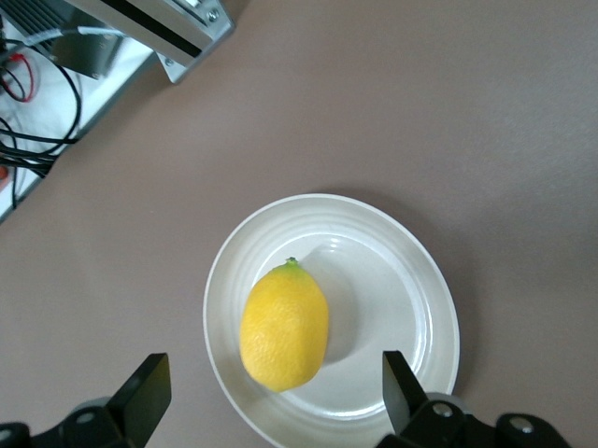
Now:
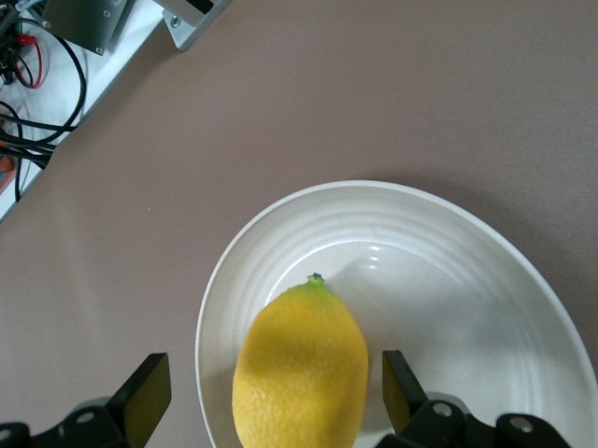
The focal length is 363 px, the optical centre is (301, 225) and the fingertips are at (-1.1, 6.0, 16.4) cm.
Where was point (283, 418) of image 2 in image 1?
[276, 348]
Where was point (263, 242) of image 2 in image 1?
[252, 236]
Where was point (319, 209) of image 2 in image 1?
[291, 212]
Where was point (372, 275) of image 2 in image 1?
[329, 257]
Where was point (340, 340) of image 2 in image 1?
[310, 299]
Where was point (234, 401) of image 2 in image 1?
[242, 343]
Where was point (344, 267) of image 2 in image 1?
[310, 252]
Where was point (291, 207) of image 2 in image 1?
[271, 211]
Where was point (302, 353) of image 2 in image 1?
[286, 308]
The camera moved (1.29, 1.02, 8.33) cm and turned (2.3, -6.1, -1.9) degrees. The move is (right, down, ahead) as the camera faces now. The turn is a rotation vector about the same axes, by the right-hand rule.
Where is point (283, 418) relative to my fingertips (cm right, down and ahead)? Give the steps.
In image 1: (276, 348)
Lens distortion: small
With the camera's turn undone = (276, 348) rotated by (-2.3, 6.1, 1.9) degrees = (310, 364)
Parallax in y = 364 - 418 = -54 px
Pixels from centre = 364 - 225 = 139 px
Depth = (focal length · move down - pixels from centre · move ahead) / parallax = (363 · 1.02 - 139 · 8.33) / (-54) = (370.26 - 1157.87) / (-54) = -787.61 / (-54) = 14.6 cm
Right of the camera = (x - centre x) · depth / focal length = (283 - 301) · 14.6 / 363 = -0.7 cm
Down from the camera = (y - centre y) · depth / focal length = (418 - 225) · 14.6 / 363 = 7.8 cm
Offset = (right, down, depth) - fingertips = (-0.7, 7.8, 14.6) - (-1.1, 6.0, 16.4) = (0.4, 1.8, -1.8) cm
Is that point where the fingertips would close? maybe
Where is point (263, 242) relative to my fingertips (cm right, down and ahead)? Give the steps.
In image 1: (252, 236)
Lens distortion: small
With the camera's turn undone = (252, 236) rotated by (-2.3, 6.1, 1.9) degrees = (290, 249)
Parallax in x = 290 - 263 = 27 px
Pixels from centre = 290 - 301 = -11 px
Depth = (focal length · move right - pixels from centre · move ahead) / parallax = (363 · 1.29 - (-11) · 8.33) / 27 = (468.27 - (-91.63)) / 27 = 559.9 / 27 = 20.7 cm
Right of the camera = (x - centre x) · depth / focal length = (263 - 301) · 20.7 / 363 = -2.2 cm
Down from the camera = (y - centre y) · depth / focal length = (242 - 225) · 20.7 / 363 = 1.0 cm
Offset = (right, down, depth) - fingertips = (-2.2, 1.0, 20.7) - (-1.1, 6.0, 16.4) = (-1.1, -5.0, 4.3) cm
Is that point where the fingertips would close? no
